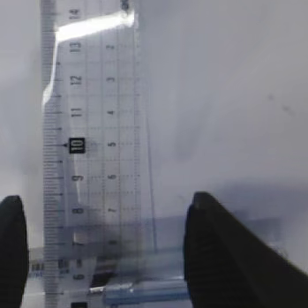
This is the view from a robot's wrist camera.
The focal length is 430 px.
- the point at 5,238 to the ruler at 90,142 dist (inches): 1.9
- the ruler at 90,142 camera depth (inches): 5.3
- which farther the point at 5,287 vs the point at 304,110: point at 304,110
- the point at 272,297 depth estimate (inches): 3.0
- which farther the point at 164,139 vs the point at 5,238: point at 164,139
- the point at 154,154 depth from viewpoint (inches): 5.6
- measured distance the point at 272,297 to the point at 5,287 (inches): 2.2
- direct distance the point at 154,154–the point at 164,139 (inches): 0.2
